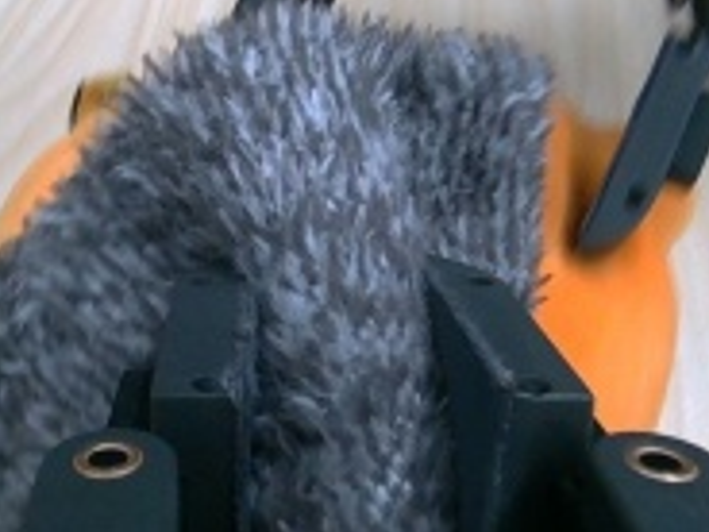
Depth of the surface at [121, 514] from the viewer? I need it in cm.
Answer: 6.2
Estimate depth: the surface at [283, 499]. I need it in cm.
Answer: 8.5
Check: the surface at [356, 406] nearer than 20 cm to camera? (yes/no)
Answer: Yes
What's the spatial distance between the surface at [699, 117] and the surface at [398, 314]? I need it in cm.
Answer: 8.0
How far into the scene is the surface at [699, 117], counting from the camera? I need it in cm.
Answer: 14.8
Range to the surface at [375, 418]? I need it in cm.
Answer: 8.7
